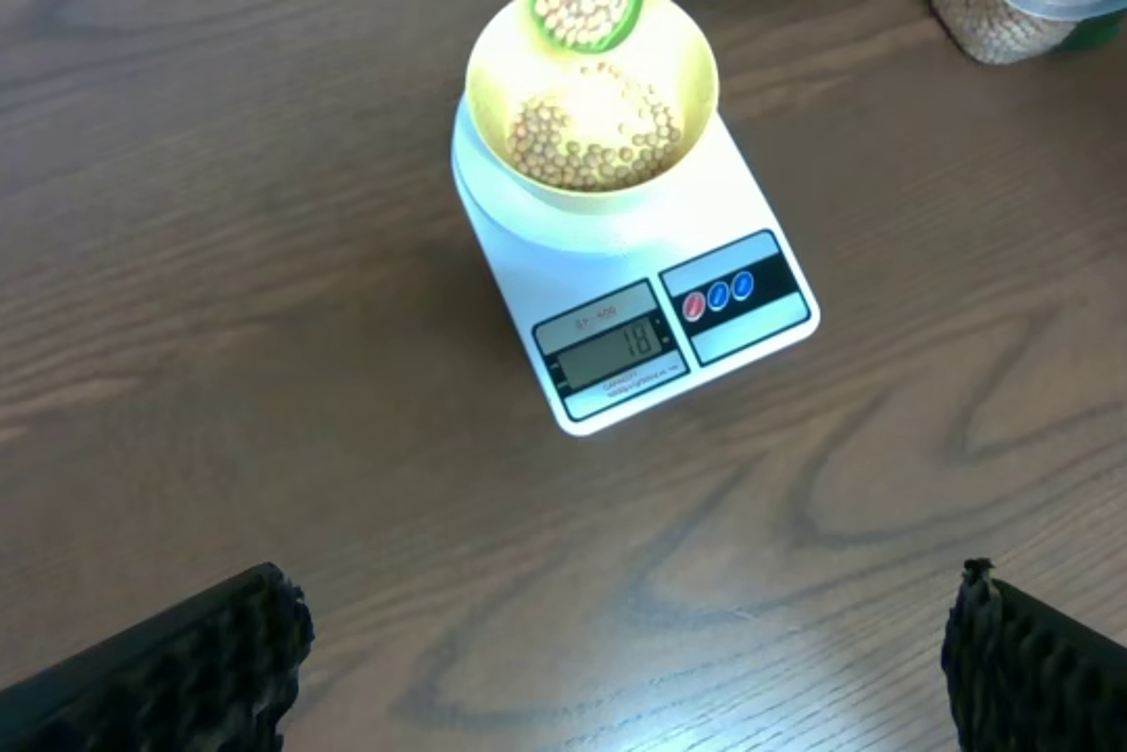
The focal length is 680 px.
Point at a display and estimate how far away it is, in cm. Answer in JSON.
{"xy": [625, 345], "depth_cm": 35.3}
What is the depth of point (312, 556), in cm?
34.3
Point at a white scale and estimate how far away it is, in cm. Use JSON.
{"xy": [658, 295], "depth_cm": 35.8}
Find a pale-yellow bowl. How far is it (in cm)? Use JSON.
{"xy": [518, 65], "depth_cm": 34.3}
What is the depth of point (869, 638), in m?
0.34
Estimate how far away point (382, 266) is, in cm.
38.2
